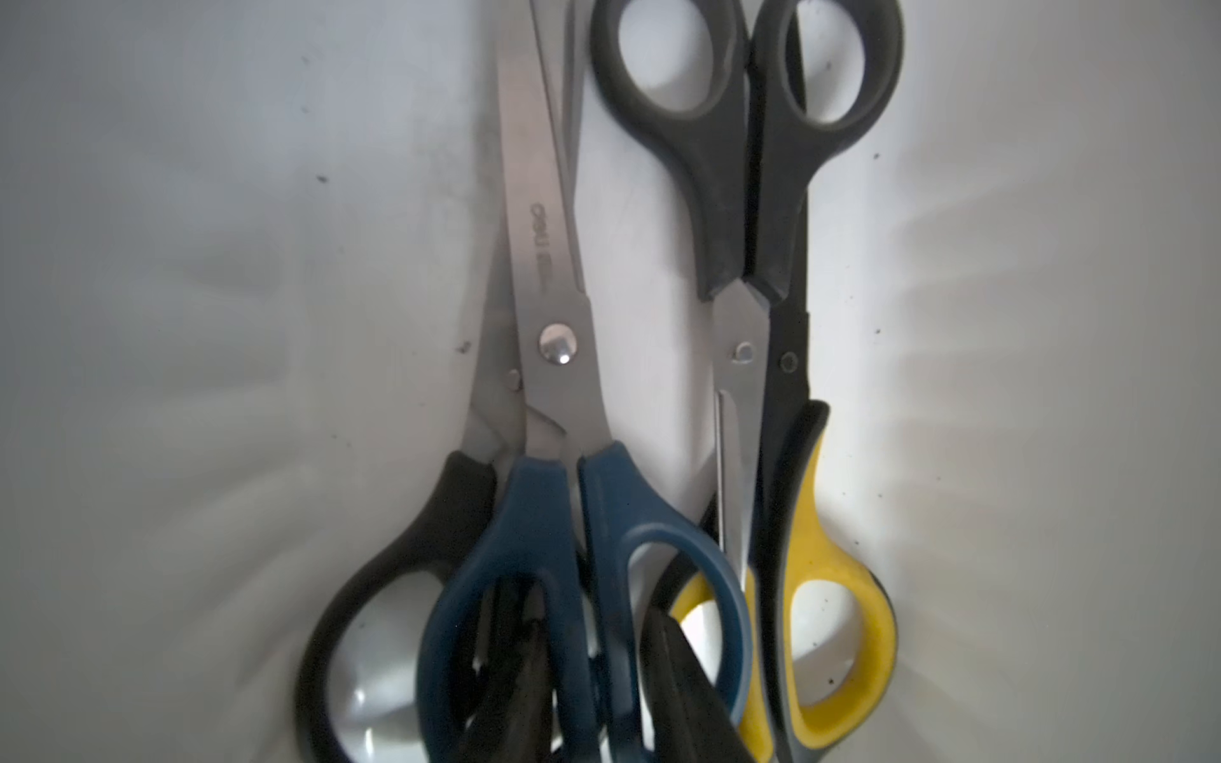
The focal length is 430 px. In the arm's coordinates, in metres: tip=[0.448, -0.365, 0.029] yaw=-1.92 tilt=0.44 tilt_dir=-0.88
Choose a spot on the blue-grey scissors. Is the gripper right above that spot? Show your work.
Blue-grey scissors: at (528, 544)
Going straight down, the gripper lands at: (604, 633)
Error right in the image: about -0.016 m
Error up in the image: about 0.025 m
Image right, in the arm's axes = (cos(yaw), sin(yaw)) = (cos(-1.92), sin(-1.92)) = (-0.342, -0.940)
Image up, in the arm's axes = (-sin(yaw), cos(yaw)) = (0.940, -0.342)
Move = error right * image right + error up * image up = -0.016 * (-0.342, -0.940) + 0.025 * (0.940, -0.342) = (0.029, 0.006) m
New position = tip + move = (0.448, -0.365) + (0.029, 0.006) = (0.477, -0.359) m
Distance to move = sqrt(0.029^2 + 0.006^2) = 0.030 m
Lined up (within 0.02 m)? 0.030 >= 0.02, so no
